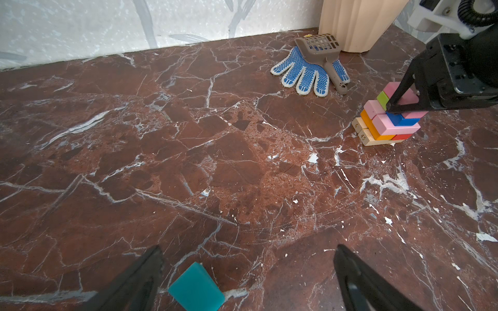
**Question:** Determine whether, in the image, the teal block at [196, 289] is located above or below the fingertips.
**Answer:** below

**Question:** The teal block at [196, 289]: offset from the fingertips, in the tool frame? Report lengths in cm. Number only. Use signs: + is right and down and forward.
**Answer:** (-4.6, 8.9, 3.1)

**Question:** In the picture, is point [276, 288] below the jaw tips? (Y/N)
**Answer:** Y

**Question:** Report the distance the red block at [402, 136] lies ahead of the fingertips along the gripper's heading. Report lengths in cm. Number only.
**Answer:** 20.6

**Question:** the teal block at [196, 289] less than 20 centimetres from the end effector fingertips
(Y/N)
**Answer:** Y

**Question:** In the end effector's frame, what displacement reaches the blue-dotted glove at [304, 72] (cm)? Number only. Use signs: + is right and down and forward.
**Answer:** (13.1, -6.5, 36.2)

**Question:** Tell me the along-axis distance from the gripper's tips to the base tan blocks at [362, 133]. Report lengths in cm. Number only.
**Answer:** 22.2

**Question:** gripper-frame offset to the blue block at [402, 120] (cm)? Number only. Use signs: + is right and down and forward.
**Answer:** (23.4, -1.4, 19.0)

